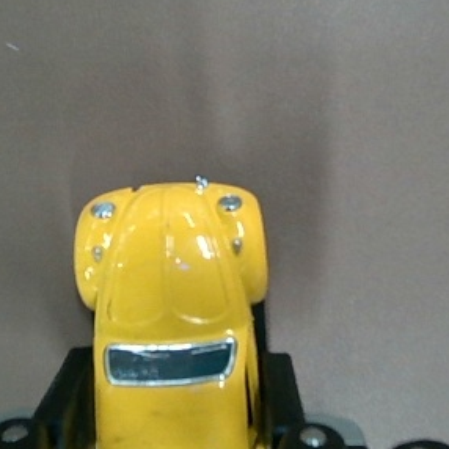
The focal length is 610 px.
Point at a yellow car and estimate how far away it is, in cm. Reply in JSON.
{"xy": [168, 256], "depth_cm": 13.3}
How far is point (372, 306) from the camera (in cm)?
16.8
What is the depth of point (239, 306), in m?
0.135
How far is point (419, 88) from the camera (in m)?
0.163
